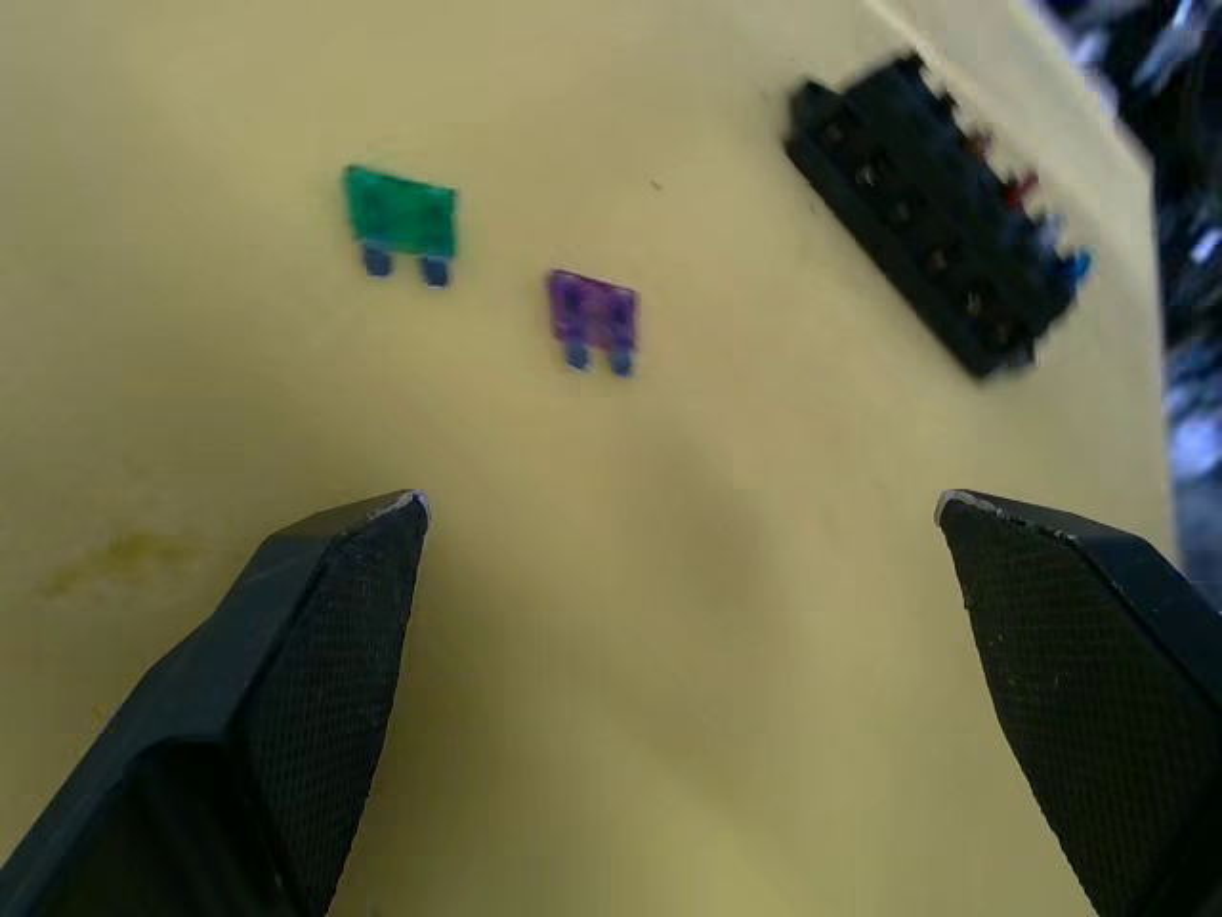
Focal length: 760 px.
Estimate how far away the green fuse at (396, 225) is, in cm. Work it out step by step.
Real size ≈ 1.8 cm
Endpoints: (348, 217), (455, 236)
Size in pixels = sqrt((455 - 348)^2 + (236 - 217)^2) = 109 px
Depth = focal length * real size / size in pixels = 760 * 1.8 / 109 = 12.6 cm
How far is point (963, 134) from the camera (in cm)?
21.8
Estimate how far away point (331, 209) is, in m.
0.129
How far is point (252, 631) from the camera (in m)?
0.063
